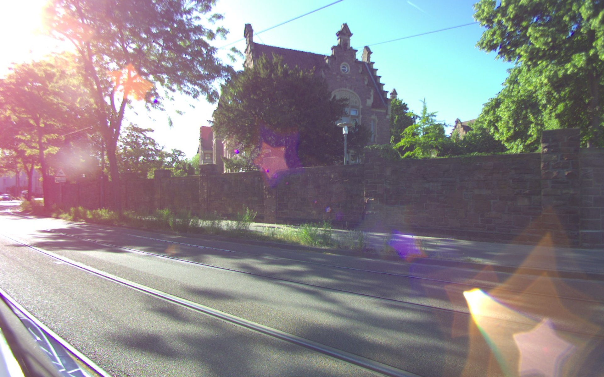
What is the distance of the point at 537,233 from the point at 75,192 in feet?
111

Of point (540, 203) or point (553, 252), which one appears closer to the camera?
point (553, 252)

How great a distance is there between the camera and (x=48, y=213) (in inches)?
894

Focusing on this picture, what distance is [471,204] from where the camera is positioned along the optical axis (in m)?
8.74

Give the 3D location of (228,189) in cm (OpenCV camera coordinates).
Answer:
(-333, 9, 1527)

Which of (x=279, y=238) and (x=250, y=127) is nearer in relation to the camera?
(x=279, y=238)

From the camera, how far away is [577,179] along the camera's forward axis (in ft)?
23.9

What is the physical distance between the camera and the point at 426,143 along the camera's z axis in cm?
4383

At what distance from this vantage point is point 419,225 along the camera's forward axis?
31.5 feet

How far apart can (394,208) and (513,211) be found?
125 inches

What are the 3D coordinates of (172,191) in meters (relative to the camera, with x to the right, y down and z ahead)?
(-7.34, 0.26, 18.41)

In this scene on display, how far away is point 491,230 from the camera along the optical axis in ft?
27.6

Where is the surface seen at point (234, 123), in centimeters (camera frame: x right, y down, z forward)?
(-361, -354, 1798)

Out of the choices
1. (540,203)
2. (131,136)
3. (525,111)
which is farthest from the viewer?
(131,136)

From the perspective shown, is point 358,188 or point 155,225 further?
point 155,225

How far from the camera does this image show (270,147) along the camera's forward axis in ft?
67.8

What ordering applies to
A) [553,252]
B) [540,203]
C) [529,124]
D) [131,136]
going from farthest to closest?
[131,136] > [529,124] > [540,203] > [553,252]

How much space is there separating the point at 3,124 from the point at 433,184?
143 ft

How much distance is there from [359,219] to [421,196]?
2.23 meters

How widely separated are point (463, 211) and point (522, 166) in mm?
1793

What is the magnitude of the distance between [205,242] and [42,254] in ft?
13.4

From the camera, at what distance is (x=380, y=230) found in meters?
10.3

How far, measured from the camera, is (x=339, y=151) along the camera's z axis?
2164 cm
